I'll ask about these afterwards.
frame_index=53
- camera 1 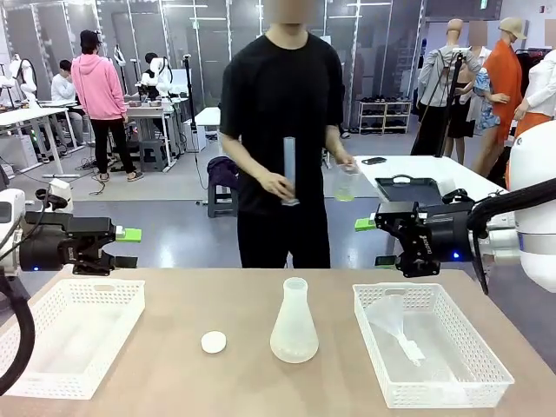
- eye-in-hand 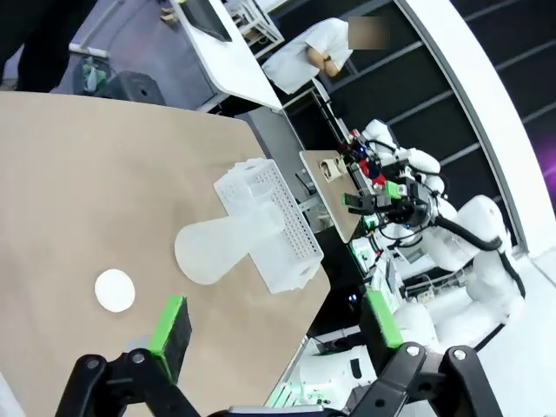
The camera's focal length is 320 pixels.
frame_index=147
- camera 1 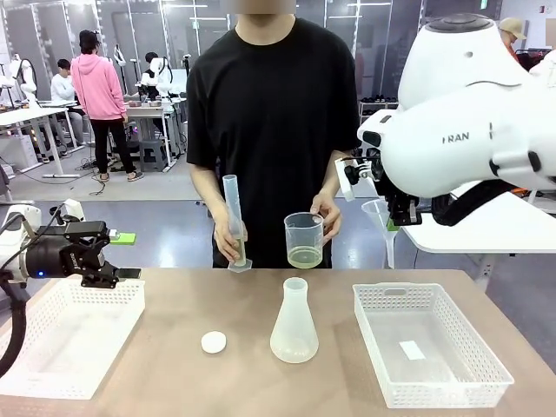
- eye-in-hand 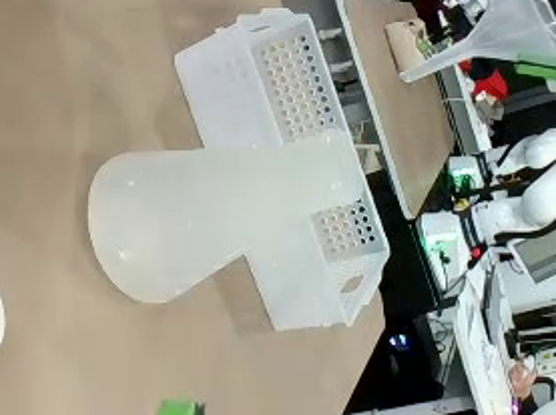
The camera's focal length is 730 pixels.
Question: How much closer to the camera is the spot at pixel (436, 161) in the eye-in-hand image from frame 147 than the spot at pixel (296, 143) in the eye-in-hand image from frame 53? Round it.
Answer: 248 cm

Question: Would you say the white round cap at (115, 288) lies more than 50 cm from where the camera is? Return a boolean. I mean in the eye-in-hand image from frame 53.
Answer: false

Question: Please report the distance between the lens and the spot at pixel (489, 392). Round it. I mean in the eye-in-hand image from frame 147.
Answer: 201 cm

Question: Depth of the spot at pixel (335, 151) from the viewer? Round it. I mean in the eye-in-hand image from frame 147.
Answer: 42 cm

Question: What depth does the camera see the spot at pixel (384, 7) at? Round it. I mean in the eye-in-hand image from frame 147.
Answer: 221 cm

